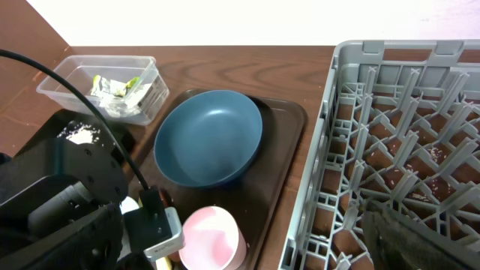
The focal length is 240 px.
**Question:** Am I to the right of the pink cup located at (214, 251), meaning I should slide left? Return JSON.
**Answer:** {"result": true}

**Question:** After a 8.6 in push forward along its pointing axis, is the end effector still shy of the pink cup located at (214, 251)? Return JSON.
**Answer:** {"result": false}

**Question:** Should the arm shift up or down, in the image from its camera, to be aimed at the pink cup located at (214, 251)? Return JSON.
**Answer:** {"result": "down"}

